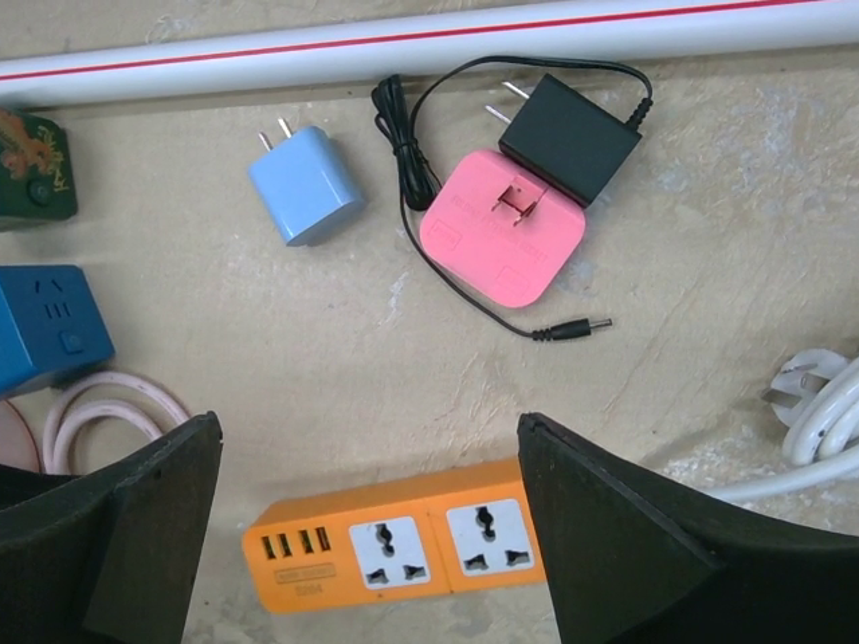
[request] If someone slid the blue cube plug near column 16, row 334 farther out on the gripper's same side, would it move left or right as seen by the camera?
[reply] Left.
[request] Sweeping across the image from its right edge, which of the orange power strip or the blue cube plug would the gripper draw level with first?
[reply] The orange power strip.
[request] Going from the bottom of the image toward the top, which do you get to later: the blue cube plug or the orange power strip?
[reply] The blue cube plug.
